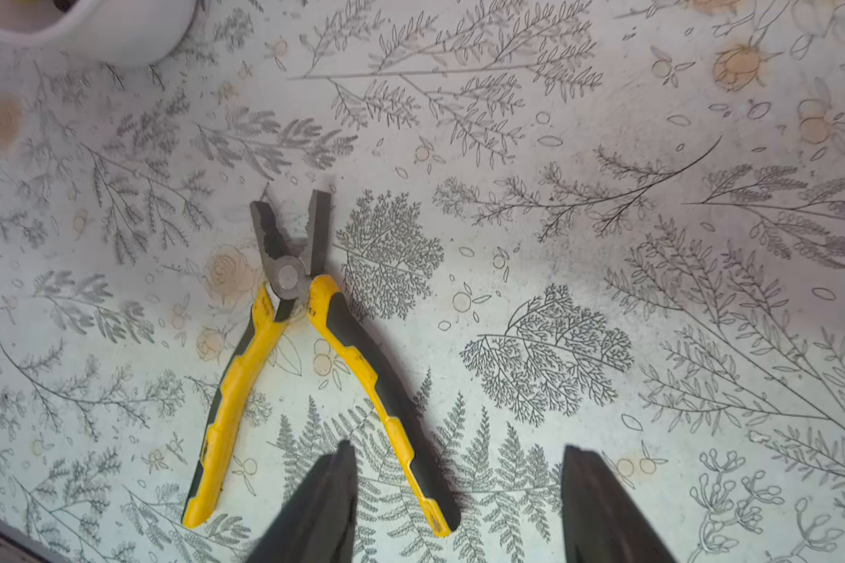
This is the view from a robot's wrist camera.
Which is closest to the gripper fingers — the pliers located at (294, 272) or the white storage box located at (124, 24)? Reply in plain English.
Answer:
closer: the pliers
